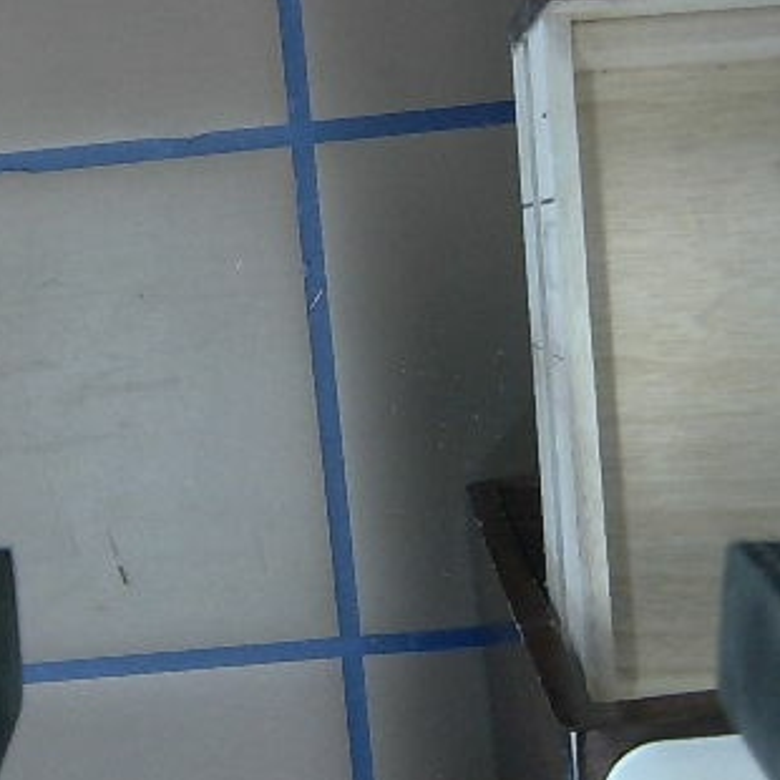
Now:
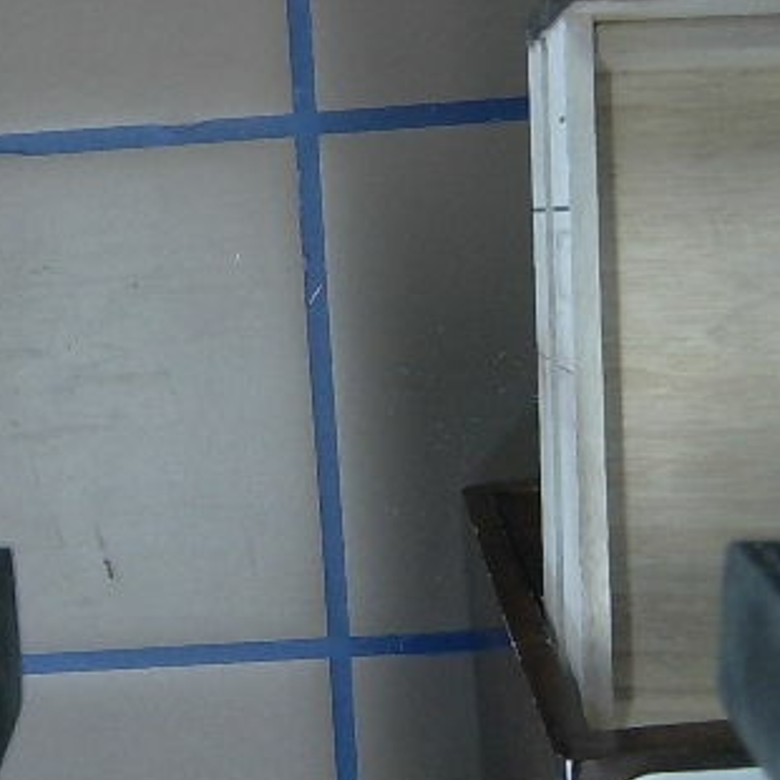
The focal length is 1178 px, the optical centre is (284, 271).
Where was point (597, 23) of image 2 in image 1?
[575, 23]
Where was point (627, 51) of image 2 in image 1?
[606, 49]
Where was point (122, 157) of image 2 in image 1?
[124, 171]
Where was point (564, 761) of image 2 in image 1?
[569, 732]
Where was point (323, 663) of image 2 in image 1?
[335, 662]
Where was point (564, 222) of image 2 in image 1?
[550, 214]
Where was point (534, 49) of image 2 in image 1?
[517, 50]
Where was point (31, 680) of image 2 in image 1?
[47, 687]
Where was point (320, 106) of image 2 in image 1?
[316, 116]
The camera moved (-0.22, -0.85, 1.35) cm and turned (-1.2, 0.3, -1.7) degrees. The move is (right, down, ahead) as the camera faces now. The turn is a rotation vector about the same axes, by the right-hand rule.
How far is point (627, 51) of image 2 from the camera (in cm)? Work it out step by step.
In image 1: (606, 49)
Lens distortion: small
Corrected for the turn = (606, 49) rotated by (1.2, -0.3, 1.7) degrees = (608, 33)
Parallax in x = 608 - 627 = -19 px
Pixels from centre = 608 - 284 = 324 px
Depth = (focal length · move right - pixels from centre · move ahead) / parallax = (1178 · (-0.22) - 324 · 1.35) / (-19) = (-259.16 - 437.4) / (-19) = -696.56 / (-19) = 36.7 cm
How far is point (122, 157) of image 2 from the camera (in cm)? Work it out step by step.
In image 1: (124, 171)
Lens distortion: small
Corrected for the turn = (124, 171) rotated by (1.2, -0.3, 1.7) degrees = (121, 141)
Parallax in y = 141 - 157 = -16 px
Pixels from centre = 141 - 271 = -130 px
Depth = (focal length · move down - pixels from centre · move ahead) / parallax = (1178 · (-0.85) - (-130) · 1.35) / (-16) = (-1001.3 - (-175.5)) / (-16) = -825.8 / (-16) = 51.6 cm
